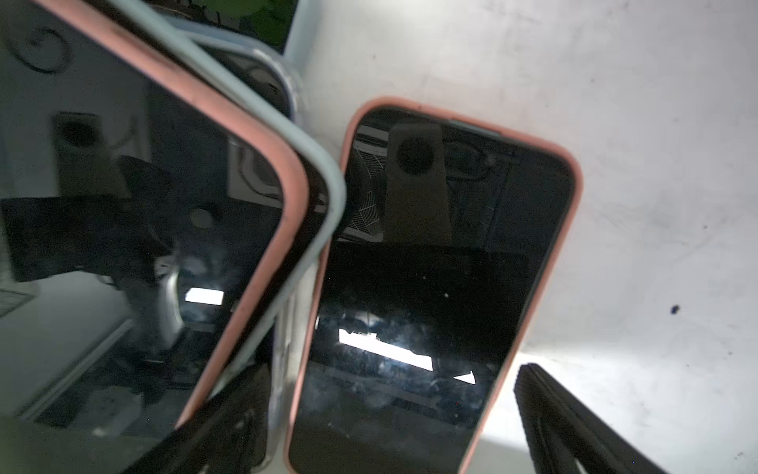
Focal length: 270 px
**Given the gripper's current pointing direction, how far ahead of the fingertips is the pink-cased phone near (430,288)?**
Approx. 18 mm

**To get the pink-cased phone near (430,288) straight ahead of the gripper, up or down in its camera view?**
Up

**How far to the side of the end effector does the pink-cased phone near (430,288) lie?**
Right: 16 mm

